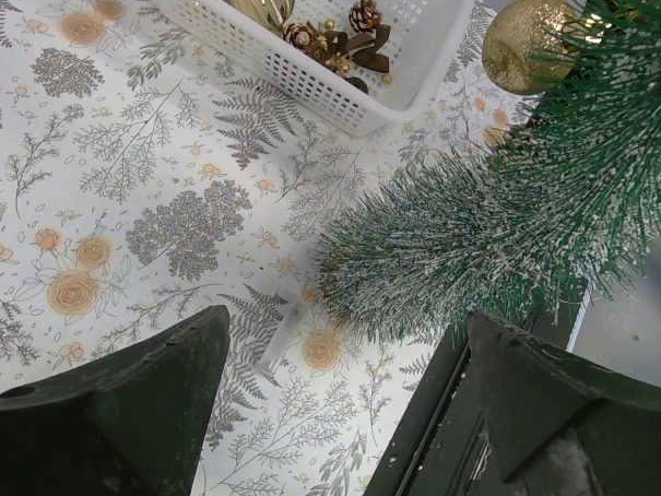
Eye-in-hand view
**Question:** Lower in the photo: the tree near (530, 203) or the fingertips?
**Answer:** the fingertips

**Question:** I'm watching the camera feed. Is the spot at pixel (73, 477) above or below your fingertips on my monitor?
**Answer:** below

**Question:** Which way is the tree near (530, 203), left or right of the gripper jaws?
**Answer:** right

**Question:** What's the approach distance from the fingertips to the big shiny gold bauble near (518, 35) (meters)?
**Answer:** 0.090 m

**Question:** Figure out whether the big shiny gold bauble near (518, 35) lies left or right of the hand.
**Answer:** right

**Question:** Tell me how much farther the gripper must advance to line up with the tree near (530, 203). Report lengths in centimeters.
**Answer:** 6.1 cm

